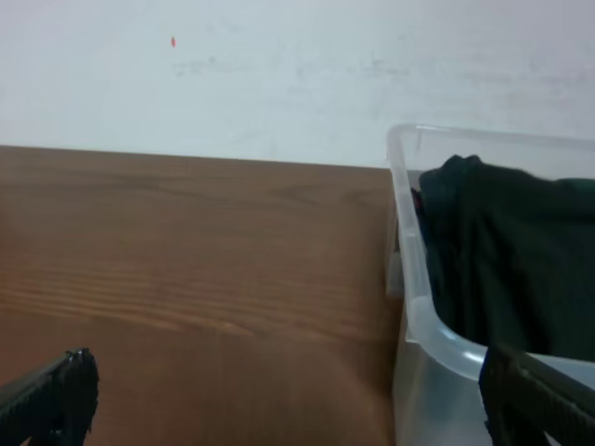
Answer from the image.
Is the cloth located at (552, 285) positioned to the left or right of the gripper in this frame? right
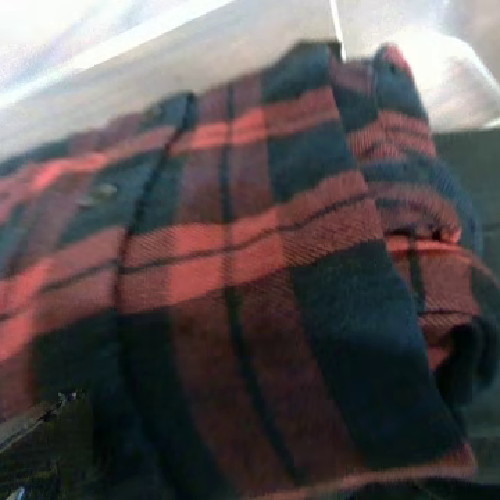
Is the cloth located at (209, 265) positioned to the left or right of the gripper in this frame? left
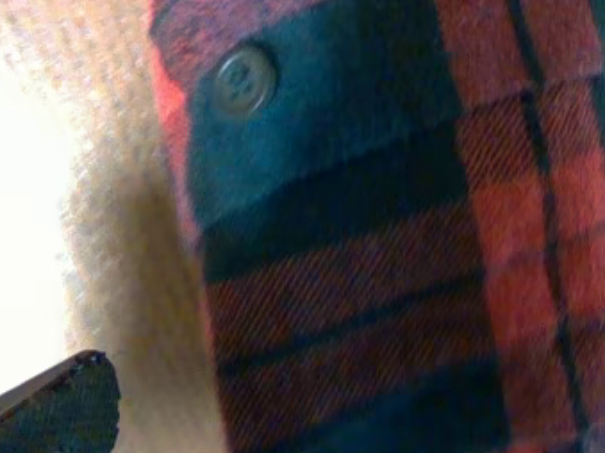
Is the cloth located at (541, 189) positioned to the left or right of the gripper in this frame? right
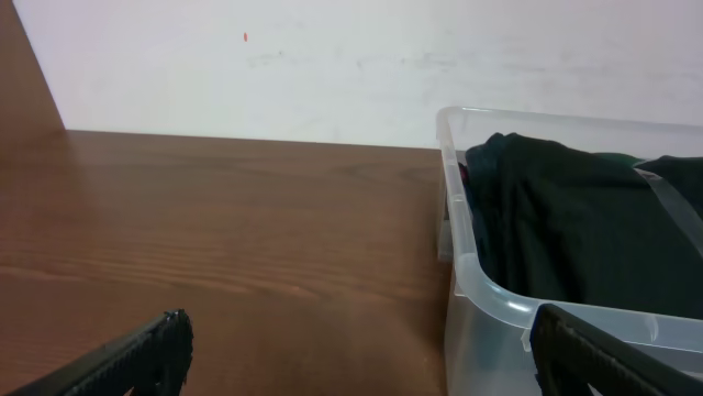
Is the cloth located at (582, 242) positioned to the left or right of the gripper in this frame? right
